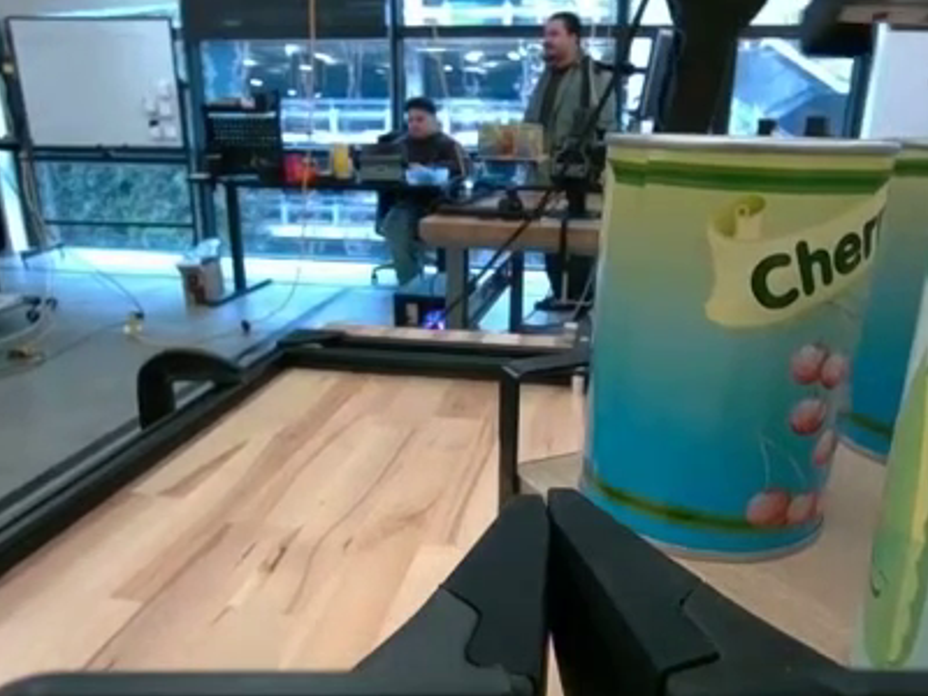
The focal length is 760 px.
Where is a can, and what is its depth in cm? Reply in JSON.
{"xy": [738, 214], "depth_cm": 16.0}
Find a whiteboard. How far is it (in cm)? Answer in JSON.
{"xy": [96, 63], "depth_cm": 483.8}
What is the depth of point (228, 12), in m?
4.698
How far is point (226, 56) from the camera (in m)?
4.767
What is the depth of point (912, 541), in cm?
12.6
